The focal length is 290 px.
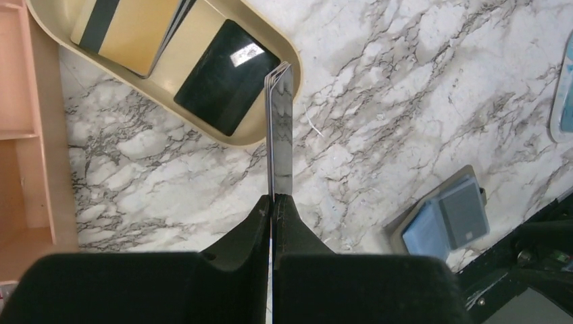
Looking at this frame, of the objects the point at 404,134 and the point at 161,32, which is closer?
the point at 161,32

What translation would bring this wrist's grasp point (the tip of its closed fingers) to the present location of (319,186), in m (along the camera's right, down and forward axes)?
(0.040, 0.005, 0.173)

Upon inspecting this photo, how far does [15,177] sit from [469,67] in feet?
1.522

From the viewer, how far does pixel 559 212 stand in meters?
0.467

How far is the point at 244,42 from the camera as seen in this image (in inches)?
9.97

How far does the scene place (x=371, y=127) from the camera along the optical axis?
12.84 inches

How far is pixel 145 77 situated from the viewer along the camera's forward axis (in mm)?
233

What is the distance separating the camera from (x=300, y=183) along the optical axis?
313 millimetres

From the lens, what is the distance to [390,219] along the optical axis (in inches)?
14.35

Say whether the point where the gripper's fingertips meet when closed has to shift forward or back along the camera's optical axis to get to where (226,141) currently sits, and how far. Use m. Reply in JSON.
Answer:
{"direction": "forward", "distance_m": 0.112}

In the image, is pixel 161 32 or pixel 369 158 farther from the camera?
pixel 369 158

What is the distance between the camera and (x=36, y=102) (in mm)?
191

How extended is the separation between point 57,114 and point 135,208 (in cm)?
9.8

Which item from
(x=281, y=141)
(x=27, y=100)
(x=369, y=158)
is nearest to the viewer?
(x=281, y=141)

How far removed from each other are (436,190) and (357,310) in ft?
1.270

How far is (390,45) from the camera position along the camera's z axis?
31.1 cm

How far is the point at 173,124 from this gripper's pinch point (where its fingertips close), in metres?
0.157

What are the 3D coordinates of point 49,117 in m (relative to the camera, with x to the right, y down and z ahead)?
(-0.171, -0.034, 0.206)

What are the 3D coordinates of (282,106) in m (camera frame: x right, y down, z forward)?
(-0.003, -0.027, 0.135)

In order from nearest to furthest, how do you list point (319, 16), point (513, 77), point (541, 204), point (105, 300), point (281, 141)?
point (105, 300) → point (281, 141) → point (319, 16) → point (513, 77) → point (541, 204)

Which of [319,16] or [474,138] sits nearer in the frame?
[319,16]

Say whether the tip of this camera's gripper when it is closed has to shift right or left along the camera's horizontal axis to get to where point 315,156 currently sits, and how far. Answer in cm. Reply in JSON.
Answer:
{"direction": "right", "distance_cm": 3.6}

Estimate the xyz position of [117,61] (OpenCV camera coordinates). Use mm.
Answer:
(-129, -78, 218)

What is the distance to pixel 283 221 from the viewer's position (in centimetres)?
10.4

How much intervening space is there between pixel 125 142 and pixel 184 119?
0.069 metres

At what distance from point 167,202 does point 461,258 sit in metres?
0.411

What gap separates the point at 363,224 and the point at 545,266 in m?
0.339
